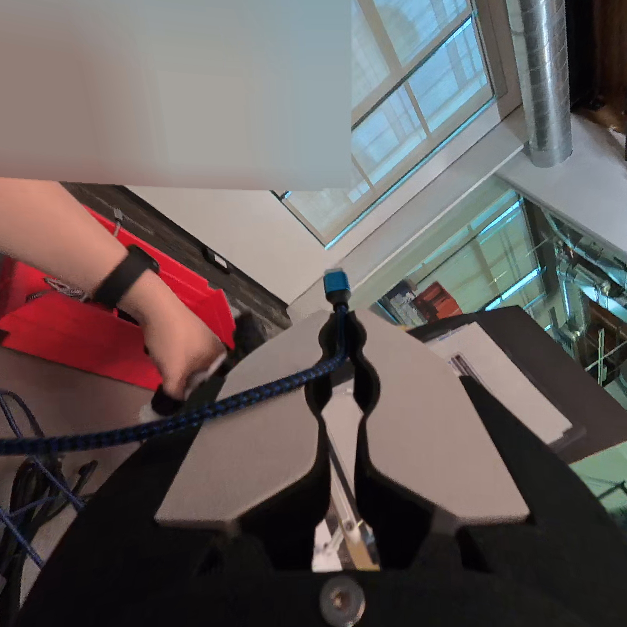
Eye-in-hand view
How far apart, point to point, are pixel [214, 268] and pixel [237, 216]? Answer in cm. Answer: Close to 47.5 cm.
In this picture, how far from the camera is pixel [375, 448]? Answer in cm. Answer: Depth: 7.4 cm.
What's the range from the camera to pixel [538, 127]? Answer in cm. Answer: Maybe 291.9 cm.
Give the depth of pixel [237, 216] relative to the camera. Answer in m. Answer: About 3.292 m from the camera.
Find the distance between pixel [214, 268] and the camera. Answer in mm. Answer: 3290 mm from the camera.
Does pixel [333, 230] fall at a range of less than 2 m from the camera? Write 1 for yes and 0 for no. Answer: 0
